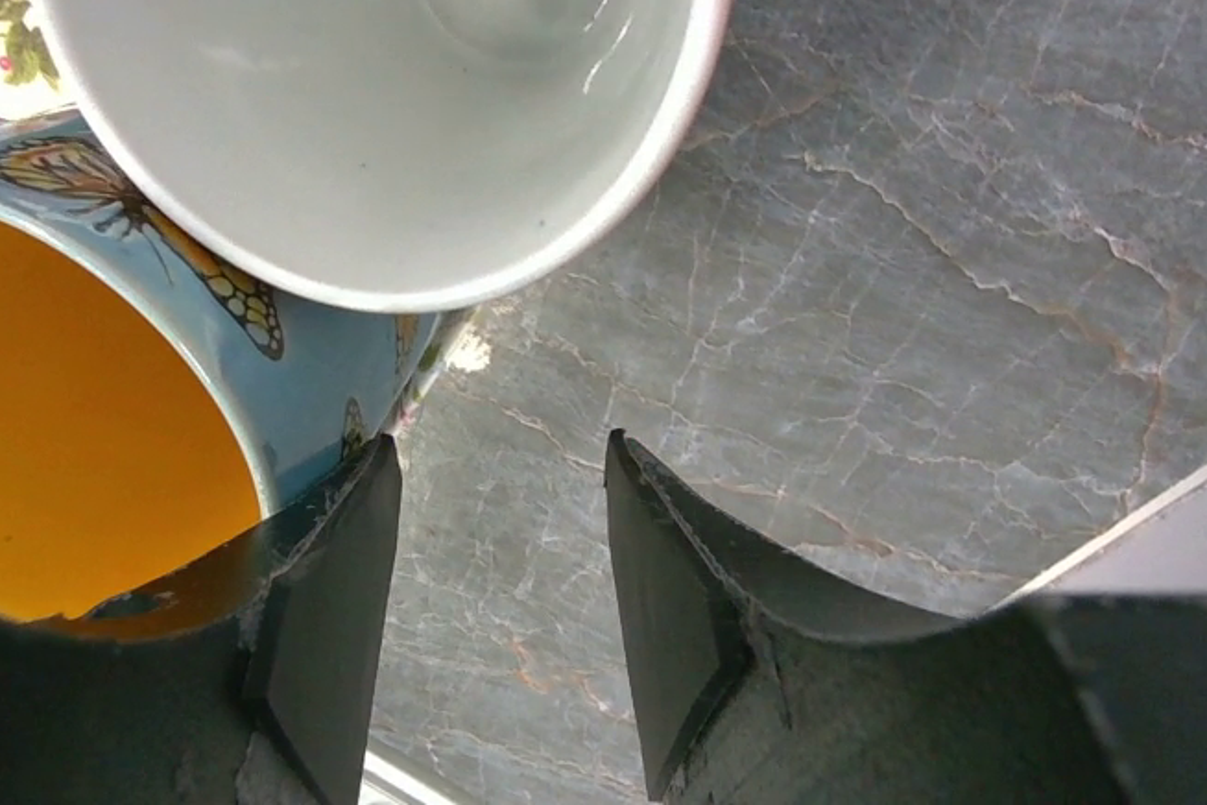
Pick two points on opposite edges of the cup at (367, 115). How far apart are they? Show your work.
Actual size ≈ 7.3 cm
Edge pixels: (87, 115), (693, 115)
Size in pixels = 693 - 87 = 606 px
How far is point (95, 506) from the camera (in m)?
0.156
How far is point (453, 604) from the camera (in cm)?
27.9
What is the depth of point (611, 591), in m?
0.261
